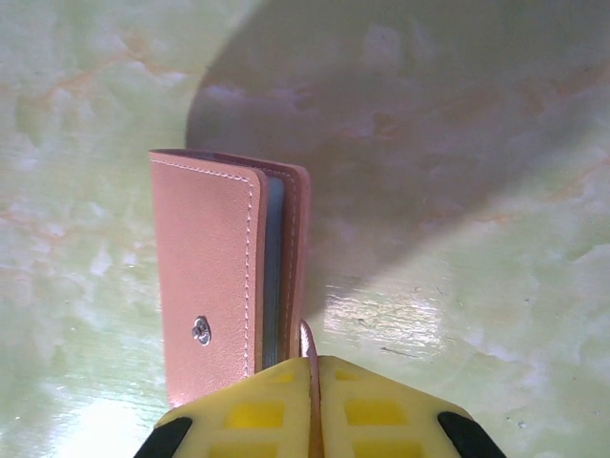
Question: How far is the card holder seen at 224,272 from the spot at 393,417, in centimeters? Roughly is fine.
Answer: About 5 centimeters

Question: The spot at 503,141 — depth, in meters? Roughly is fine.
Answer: About 0.13 meters

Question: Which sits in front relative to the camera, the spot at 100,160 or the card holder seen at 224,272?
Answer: The card holder seen at 224,272

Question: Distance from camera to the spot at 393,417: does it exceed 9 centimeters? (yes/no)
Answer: No

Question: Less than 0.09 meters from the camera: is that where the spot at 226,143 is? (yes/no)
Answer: No

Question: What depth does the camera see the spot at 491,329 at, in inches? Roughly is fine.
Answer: About 6 inches

